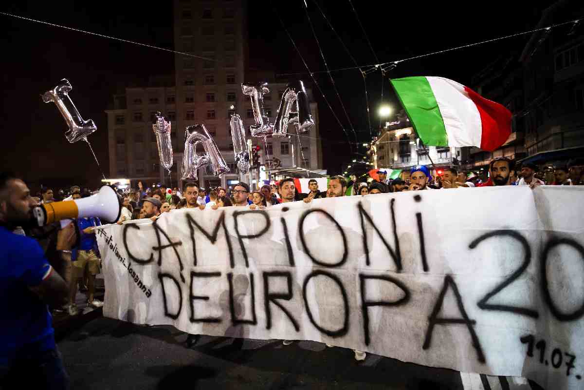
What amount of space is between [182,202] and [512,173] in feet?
18.1

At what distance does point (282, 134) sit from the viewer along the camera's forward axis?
357 inches

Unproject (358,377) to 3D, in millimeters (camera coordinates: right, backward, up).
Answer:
(630, -3387, -1723)

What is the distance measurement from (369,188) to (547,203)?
3642 mm

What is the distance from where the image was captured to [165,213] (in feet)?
15.1

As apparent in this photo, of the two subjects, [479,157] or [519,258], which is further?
[479,157]

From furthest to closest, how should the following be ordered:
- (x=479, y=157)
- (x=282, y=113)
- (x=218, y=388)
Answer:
(x=479, y=157)
(x=282, y=113)
(x=218, y=388)

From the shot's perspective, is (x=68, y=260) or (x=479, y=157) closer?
(x=68, y=260)

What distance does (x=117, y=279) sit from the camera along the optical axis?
192 inches

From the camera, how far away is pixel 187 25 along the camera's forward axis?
1959 inches

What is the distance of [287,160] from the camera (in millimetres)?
50906

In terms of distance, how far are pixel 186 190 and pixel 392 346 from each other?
3.60m

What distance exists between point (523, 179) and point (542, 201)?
3.54 m

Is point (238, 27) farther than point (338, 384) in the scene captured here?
Yes

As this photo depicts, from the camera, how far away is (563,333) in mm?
2619

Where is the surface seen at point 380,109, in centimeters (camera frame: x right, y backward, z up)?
(980, -3944, 937)

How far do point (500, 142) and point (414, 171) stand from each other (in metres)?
1.05

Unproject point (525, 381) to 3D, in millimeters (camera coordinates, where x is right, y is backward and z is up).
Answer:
(2058, -3152, -1646)

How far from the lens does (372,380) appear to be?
10.8 feet

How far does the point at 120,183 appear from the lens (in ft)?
165

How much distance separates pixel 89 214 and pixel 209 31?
53.9 meters

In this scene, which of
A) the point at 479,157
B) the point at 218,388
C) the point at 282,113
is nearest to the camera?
the point at 218,388

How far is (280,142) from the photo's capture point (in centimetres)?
5109
